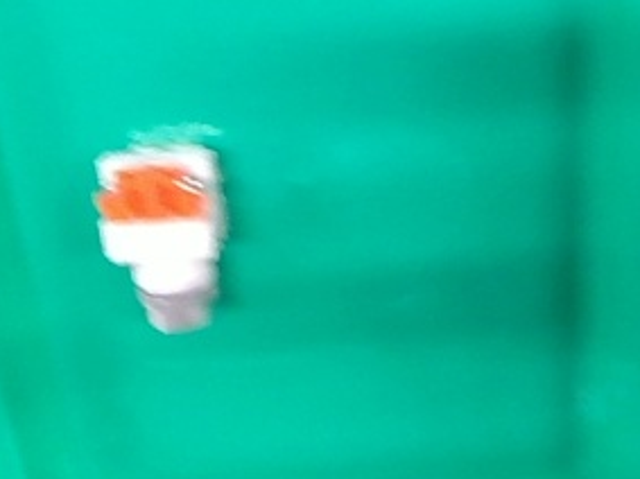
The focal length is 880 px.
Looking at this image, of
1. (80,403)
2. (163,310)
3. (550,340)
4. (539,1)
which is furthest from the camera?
(80,403)

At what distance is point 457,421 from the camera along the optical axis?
0.361 m

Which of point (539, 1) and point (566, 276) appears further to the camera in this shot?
point (566, 276)

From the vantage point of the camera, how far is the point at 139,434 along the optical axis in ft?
1.223

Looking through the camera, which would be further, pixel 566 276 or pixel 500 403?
pixel 500 403

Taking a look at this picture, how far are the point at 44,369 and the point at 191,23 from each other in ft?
0.487

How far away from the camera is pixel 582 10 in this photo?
295 mm

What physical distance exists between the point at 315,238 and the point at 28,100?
0.114 meters

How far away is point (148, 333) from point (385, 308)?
3.72 inches

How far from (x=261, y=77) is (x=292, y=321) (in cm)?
9.7

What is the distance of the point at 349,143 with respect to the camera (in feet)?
1.047

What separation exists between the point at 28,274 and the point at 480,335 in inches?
6.93

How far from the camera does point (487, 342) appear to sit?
0.346 meters

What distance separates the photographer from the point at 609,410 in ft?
1.114

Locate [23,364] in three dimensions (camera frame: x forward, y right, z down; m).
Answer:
(0.345, -0.113, 0.048)

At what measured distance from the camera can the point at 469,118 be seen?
313 mm

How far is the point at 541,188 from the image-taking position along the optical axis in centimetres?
32.0

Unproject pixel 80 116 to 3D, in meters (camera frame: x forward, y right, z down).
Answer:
(0.322, -0.085, -0.044)

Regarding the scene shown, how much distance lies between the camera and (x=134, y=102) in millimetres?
319

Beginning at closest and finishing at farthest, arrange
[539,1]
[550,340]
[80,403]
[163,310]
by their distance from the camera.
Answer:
[539,1] → [163,310] → [550,340] → [80,403]

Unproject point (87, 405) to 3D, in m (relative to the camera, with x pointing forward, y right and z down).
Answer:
(0.368, -0.095, 0.068)

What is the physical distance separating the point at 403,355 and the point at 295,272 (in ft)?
0.184
